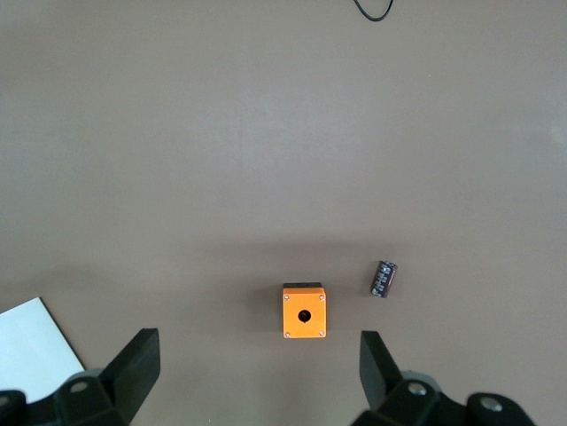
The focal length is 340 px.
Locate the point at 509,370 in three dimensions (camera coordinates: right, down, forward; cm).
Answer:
(43.4, 30.2, 65.8)

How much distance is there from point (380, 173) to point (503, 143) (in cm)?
22.8

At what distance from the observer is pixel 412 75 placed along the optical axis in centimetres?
59.6

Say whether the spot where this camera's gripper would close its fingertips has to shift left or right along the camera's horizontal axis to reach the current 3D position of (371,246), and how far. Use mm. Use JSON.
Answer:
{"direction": "right", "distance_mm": 168}

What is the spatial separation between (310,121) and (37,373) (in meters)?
0.61

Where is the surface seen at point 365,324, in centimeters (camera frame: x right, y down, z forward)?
(15.0, 20.7, 64.6)

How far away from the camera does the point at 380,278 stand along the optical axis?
24.31 inches

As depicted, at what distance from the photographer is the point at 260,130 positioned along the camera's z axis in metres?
0.60

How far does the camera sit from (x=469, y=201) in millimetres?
621

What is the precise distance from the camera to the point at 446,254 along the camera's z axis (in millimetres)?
631

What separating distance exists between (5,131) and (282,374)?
670 mm

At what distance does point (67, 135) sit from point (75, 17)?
20.0cm

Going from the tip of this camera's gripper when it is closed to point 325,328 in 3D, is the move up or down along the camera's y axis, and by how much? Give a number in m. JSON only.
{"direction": "down", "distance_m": 0.135}

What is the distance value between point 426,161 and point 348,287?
0.881ft

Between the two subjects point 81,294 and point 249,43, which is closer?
point 249,43

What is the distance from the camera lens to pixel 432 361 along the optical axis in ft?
2.15

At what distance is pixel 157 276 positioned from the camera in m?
0.63

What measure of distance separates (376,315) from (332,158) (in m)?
0.30

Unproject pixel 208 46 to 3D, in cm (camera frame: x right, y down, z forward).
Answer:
(-13.3, -29.0, 58.9)

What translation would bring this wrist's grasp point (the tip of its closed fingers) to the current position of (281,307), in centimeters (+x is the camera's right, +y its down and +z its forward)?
(0.2, 11.4, 47.7)

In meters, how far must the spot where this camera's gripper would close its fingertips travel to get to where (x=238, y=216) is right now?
0.47

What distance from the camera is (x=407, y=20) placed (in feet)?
1.92

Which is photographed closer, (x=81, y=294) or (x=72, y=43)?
(x=72, y=43)

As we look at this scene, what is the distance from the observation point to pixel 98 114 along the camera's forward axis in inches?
23.63
